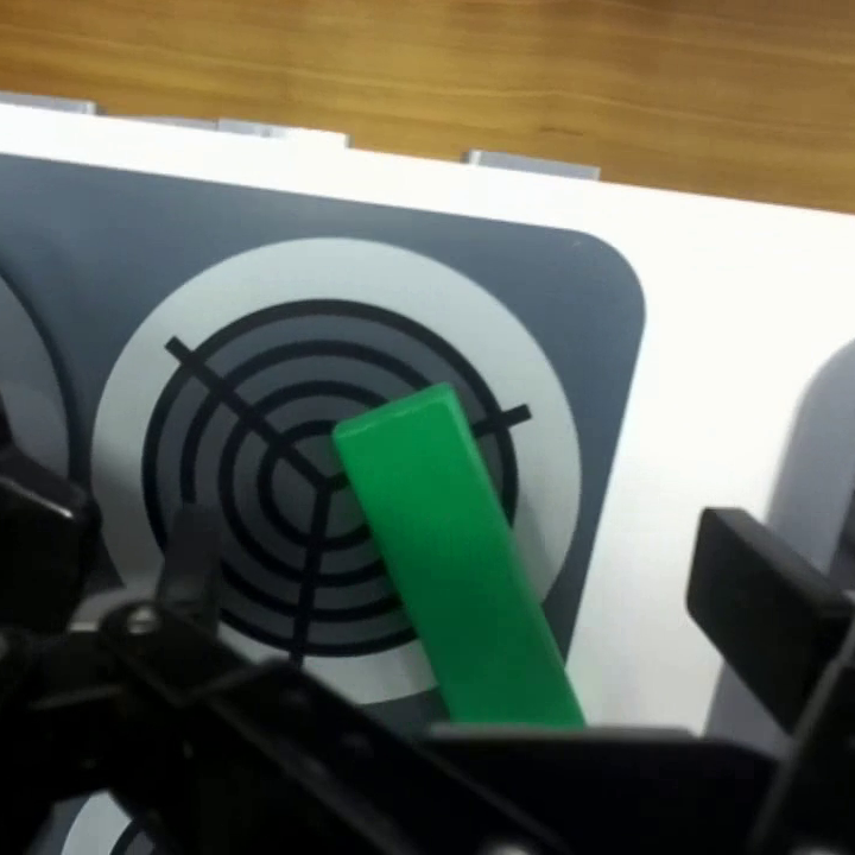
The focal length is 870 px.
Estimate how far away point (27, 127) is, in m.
0.199
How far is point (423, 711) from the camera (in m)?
0.225
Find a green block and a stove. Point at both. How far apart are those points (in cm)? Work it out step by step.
Green block: pixel (454, 558), depth ≈ 19.6 cm
Stove: pixel (96, 219), depth ≈ 20.4 cm
Offset in the image plane ≈ 11.4 cm
Depth offset = 20.4 - 19.6 = 0.8 cm
Distance = √(offset in the image plane² + depth offset²) = √(11.4² + 0.8²) = 11.4 cm
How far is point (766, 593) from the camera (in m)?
0.136
